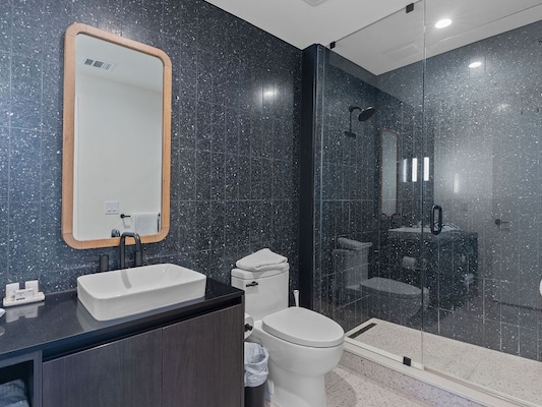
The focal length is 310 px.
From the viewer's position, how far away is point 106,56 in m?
1.55

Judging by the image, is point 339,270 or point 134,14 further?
point 339,270

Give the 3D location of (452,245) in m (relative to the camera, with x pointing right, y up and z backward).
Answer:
(1.49, -0.35, -2.56)

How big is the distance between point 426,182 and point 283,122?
1285 mm

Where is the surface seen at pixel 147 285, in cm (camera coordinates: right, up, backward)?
(-63, -42, -157)

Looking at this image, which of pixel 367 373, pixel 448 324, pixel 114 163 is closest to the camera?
pixel 114 163

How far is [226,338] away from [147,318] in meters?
0.38

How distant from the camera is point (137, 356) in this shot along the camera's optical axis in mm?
1131

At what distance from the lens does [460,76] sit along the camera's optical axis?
2512 mm

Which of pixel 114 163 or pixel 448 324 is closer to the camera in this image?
pixel 114 163

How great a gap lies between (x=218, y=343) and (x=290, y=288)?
4.05ft

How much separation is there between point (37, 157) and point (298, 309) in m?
1.73

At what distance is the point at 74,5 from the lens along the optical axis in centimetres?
145

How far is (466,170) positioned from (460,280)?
35.5 inches

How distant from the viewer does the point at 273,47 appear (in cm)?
235

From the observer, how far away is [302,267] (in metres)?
2.57

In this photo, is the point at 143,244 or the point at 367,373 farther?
the point at 367,373

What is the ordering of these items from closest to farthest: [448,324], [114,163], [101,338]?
[101,338], [114,163], [448,324]

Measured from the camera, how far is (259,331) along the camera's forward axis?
1.89m

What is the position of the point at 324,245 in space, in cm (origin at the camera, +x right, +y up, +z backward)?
(45, -35, -258)

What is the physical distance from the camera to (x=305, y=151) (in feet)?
8.38

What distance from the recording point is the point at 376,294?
268 centimetres

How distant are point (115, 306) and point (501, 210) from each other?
2.66m
